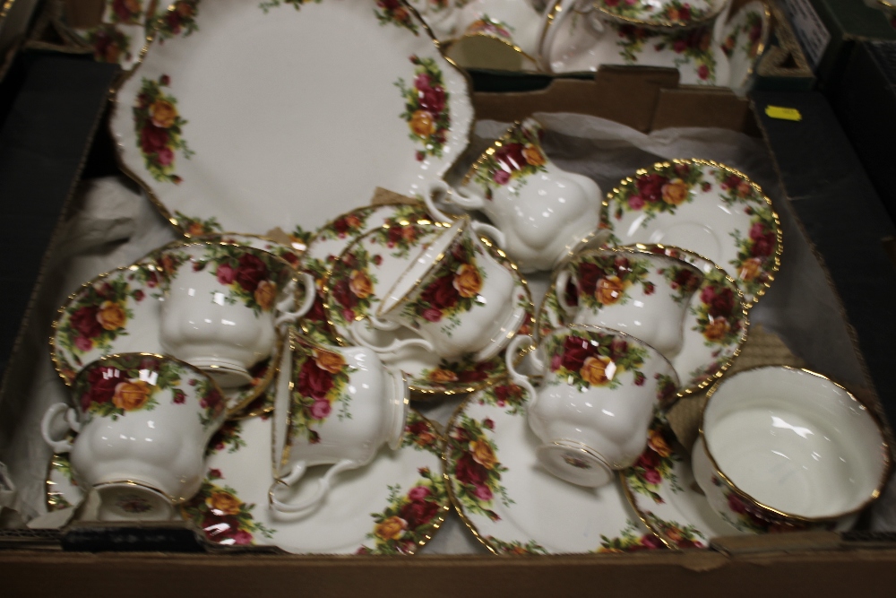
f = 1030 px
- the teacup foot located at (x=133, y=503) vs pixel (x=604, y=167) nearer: the teacup foot located at (x=133, y=503)
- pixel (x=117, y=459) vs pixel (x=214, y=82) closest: pixel (x=117, y=459)
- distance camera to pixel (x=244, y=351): 71 cm
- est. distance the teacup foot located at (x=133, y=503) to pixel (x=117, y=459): 3 cm
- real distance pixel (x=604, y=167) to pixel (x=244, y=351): 35 cm
